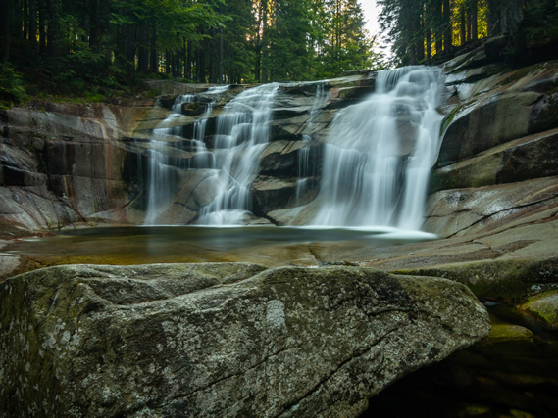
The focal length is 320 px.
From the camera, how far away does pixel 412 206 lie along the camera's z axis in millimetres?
10745

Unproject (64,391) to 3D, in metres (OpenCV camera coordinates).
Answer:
(-0.95, 0.80, 1.40)

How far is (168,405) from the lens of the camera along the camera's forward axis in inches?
59.8

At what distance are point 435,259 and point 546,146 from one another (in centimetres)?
580

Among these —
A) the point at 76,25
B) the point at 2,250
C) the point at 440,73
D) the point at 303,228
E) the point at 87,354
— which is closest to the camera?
the point at 87,354

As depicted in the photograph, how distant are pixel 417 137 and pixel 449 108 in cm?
285

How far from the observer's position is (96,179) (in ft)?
45.8

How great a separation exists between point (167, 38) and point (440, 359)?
24.6 metres

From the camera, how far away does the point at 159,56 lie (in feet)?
120

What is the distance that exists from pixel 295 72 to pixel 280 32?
3.97 meters

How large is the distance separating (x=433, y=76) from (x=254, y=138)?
390 inches

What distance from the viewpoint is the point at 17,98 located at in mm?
14074

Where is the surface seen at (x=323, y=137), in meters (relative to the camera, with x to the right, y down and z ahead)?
(2.12, -3.45, 15.38)

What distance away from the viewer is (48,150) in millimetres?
13020

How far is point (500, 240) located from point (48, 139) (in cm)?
1591

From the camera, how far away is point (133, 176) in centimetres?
1502

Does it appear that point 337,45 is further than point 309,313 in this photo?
Yes

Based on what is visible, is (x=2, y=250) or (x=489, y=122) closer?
(x=2, y=250)

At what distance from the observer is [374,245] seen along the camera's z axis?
24.6 feet

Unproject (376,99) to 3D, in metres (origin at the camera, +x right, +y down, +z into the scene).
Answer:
(5.04, -5.71, 16.62)

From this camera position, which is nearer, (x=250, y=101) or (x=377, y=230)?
(x=377, y=230)

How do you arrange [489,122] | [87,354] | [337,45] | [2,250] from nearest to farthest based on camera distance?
1. [87,354]
2. [2,250]
3. [489,122]
4. [337,45]

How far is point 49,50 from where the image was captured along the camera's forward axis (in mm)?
18244
